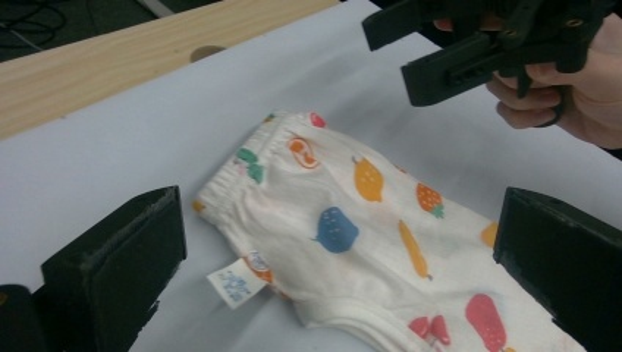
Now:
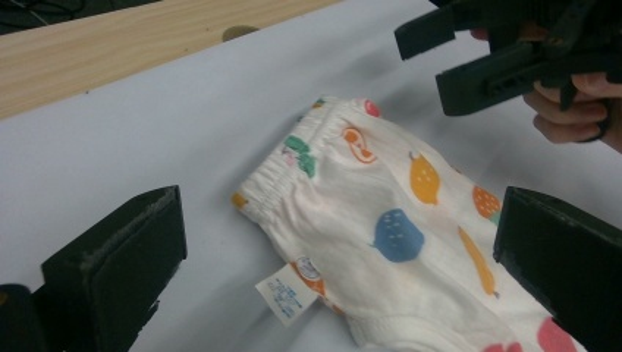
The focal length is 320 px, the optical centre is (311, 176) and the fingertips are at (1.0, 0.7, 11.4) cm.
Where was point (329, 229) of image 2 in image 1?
[274, 227]
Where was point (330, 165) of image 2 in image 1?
[276, 172]
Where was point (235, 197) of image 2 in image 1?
[195, 203]
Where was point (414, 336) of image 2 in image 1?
[348, 314]
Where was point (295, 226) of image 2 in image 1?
[245, 226]
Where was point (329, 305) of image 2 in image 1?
[276, 292]
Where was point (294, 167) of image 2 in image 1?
[243, 176]
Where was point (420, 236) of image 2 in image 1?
[354, 230]
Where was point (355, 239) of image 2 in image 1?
[298, 235]
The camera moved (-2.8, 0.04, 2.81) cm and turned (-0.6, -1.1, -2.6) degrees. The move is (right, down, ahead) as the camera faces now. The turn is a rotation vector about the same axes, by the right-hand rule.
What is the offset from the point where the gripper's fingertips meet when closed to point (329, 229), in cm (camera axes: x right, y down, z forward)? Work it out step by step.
Match in image 1: (274, 227)
Lens distortion: small
Corrected for the turn = (274, 227) rotated by (0.6, 1.1, 2.6) degrees = (278, 222)
Parallax in x = 278 - 329 = -51 px
Pixels from centre = 278 - 311 = -33 px
Depth = (focal length * move right - pixels from centre * move ahead) / parallax = (320 * (-2.8) - (-33) * 2.81) / (-51) = (-896 - (-92.73)) / (-51) = -803.27 / (-51) = 15.8 cm
Right of the camera = (x - centre x) * depth / focal length = (329 - 311) * 15.8 / 320 = 0.9 cm
Down from the camera = (y - centre y) * depth / focal length = (229 - 176) * 15.8 / 320 = 2.6 cm
Offset = (right, down, depth) - fingertips = (0.9, 2.6, 15.8) - (1.0, 0.7, 11.4) = (-0.1, 1.9, 4.4) cm
If I closed now, would that point be between the fingertips? no
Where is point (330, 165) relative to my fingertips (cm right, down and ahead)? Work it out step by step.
Match in image 1: (276, 172)
Lens distortion: small
Corrected for the turn = (276, 172) rotated by (0.6, 1.1, 2.6) degrees = (282, 167)
Parallax in x = 282 - 330 = -48 px
Pixels from centre = 282 - 311 = -29 px
Depth = (focal length * move right - pixels from centre * move ahead) / parallax = (320 * (-2.8) - (-29) * 2.81) / (-48) = (-896 - (-81.49)) / (-48) = -814.51 / (-48) = 17.0 cm
Right of the camera = (x - centre x) * depth / focal length = (330 - 311) * 17.0 / 320 = 1.0 cm
Down from the camera = (y - centre y) * depth / focal length = (165 - 176) * 17.0 / 320 = -0.6 cm
Offset = (right, down, depth) - fingertips = (1.0, -0.6, 17.0) - (1.0, 0.7, 11.4) = (0.0, -1.3, 5.6) cm
If I closed now, would that point be between the fingertips? no
